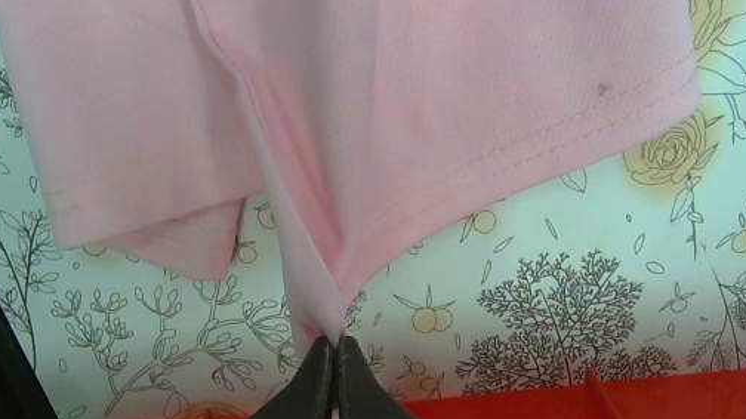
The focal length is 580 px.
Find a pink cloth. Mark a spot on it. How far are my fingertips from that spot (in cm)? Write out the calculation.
Where the fingertips would meet: pixel (334, 340), depth ~ 14.9 cm
Pink cloth: pixel (387, 65), depth ~ 16.6 cm
Forward = object depth - fingertip depth = 16.6 - 14.9 = 1.7 cm
Right of the fingertips ~ 1.5 cm
Down from the fingertips ~ -7.6 cm
Total distance = sqrt(forward**2 + right**2 + down**2) = sqrt(1.7**2 + 1.5**2 + (-7.6)**2) = 7.9 cm
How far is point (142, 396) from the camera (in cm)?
23.9
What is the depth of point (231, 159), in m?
0.182
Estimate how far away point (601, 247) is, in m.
0.203
